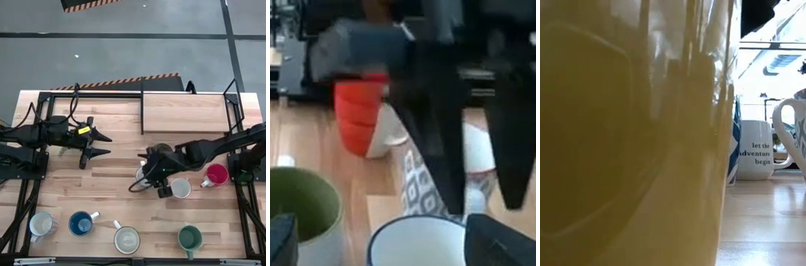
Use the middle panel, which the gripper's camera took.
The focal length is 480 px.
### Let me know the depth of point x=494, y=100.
Approx. 12.0 in.

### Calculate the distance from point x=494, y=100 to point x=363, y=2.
Approx. 13.2 in.

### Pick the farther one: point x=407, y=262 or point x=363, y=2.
Point x=363, y=2.

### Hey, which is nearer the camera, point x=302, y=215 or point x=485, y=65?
Point x=485, y=65.

